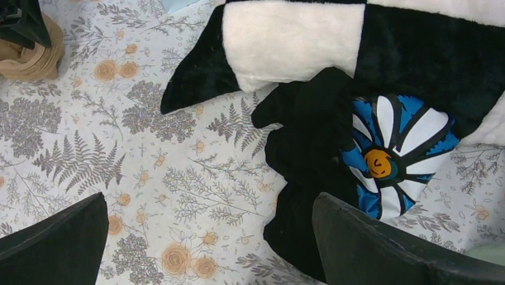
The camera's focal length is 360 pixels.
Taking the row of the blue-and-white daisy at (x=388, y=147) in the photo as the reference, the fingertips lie below it.
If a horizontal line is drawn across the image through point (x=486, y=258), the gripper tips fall above it.
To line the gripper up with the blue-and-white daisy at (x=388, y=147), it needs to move 19.9 cm to the right.
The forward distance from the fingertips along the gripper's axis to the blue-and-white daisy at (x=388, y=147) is 18.3 cm.
